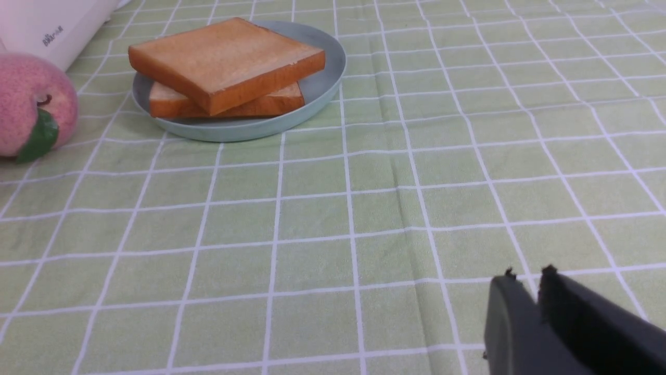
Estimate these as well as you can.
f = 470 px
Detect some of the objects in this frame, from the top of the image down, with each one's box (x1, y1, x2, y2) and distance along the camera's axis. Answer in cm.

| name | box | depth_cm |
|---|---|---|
| bread slice | [128, 18, 325, 116] | 37.0 |
| light blue plate | [132, 21, 347, 142] | 41.2 |
| pink peach | [0, 53, 79, 157] | 33.3 |
| bread slice | [149, 82, 304, 118] | 36.0 |

